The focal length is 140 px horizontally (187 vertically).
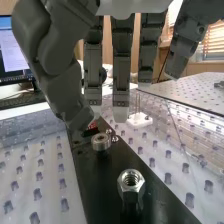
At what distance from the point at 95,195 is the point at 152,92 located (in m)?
0.352

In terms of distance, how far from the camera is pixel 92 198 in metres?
0.116

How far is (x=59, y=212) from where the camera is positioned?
0.117 meters

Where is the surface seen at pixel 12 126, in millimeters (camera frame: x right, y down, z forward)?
(-228, 25, 307)

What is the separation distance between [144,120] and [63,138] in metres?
0.140

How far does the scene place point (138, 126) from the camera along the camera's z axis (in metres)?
0.229

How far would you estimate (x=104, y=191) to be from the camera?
0.397 ft

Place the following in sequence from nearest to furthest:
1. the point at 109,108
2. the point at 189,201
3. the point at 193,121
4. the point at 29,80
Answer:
the point at 189,201, the point at 193,121, the point at 109,108, the point at 29,80

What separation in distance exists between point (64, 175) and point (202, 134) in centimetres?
18.9

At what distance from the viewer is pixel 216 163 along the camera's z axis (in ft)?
0.472

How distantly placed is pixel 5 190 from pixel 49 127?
13.9 cm

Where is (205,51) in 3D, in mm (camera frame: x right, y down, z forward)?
(1648, -811, 2431)

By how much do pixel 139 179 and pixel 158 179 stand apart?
0.108 feet

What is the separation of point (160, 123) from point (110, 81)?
90.6 cm

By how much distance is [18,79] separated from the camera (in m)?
0.897

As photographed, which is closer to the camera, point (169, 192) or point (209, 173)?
point (169, 192)

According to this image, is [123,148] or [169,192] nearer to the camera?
[169,192]

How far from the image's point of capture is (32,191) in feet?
0.459

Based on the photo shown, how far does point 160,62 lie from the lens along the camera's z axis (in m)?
3.396

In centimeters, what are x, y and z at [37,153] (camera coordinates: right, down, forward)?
(-11.1, 4.6, 19.9)

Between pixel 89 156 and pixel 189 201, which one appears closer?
pixel 189 201

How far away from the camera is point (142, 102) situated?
1.137 feet

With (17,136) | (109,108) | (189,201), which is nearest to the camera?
(189,201)
